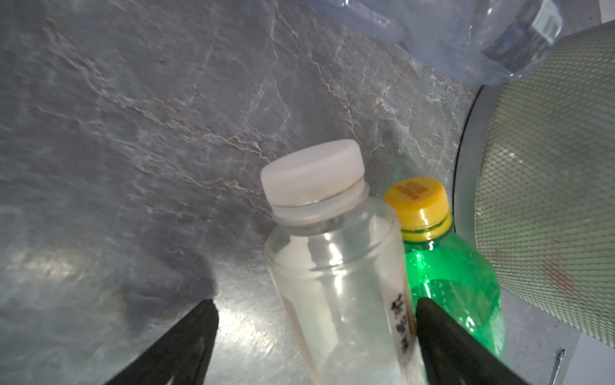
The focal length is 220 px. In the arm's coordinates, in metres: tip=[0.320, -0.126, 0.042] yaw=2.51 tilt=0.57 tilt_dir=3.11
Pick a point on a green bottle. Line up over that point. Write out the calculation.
Green bottle: at (449, 273)
Where the gripper would land: (309, 315)
Offset right in the picture ≈ 0.068 m
Offset up in the picture ≈ 0.010 m
Picture right, in the arm's axes = (cos(yaw), sin(yaw)) = (cos(2.51), sin(2.51)) = (-0.807, 0.590)
Picture up, in the arm's axes = (-sin(yaw), cos(yaw)) = (-0.590, -0.807)
Move = offset right × picture right + offset up × picture up = 0.068 × (-0.807, 0.590) + 0.010 × (-0.590, -0.807) = (-0.061, 0.032) m
New position = tip + move = (0.320, -0.126) + (-0.061, 0.032) = (0.259, -0.094) m
Distance to move = √((-0.061)² + 0.032²) = 0.069 m
Already lined up (within 0.02 m)? 0.069 ≥ 0.02, so no
